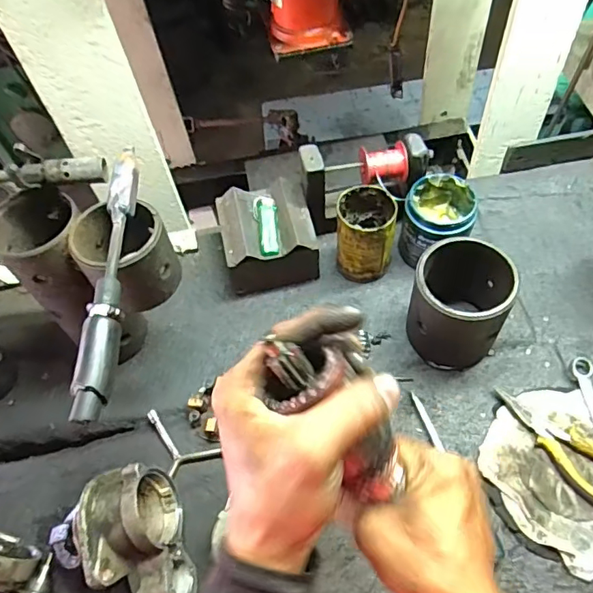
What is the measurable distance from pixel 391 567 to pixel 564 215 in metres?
0.659

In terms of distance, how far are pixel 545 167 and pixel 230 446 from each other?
74.4cm

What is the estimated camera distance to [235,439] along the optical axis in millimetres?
273

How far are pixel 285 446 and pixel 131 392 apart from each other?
0.462 m

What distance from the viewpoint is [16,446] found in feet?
2.144

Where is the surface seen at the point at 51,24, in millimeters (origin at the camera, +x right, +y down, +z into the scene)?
(-295, -328, 648)

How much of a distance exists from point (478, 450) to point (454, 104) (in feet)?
2.931

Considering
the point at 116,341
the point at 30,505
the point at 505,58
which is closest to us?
the point at 116,341

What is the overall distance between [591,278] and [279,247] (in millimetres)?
435

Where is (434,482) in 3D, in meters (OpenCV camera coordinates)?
(0.083, 0.112, 0.301)

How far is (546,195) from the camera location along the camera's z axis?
0.793 m

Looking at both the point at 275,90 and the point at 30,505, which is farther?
the point at 275,90

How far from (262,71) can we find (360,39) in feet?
1.657

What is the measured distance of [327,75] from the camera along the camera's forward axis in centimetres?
259.2

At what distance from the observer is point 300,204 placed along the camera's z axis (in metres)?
0.699

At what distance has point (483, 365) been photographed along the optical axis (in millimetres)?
645

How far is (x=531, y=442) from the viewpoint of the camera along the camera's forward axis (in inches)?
22.42

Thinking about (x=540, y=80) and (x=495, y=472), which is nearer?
(x=495, y=472)

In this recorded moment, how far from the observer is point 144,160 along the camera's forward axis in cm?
83.3

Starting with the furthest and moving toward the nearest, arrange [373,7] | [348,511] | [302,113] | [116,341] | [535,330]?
1. [373,7]
2. [302,113]
3. [535,330]
4. [116,341]
5. [348,511]

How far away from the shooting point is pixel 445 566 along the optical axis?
28.1cm

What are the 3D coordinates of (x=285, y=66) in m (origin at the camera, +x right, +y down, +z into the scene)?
(-0.052, -1.127, 2.597)

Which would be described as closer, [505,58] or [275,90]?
[505,58]
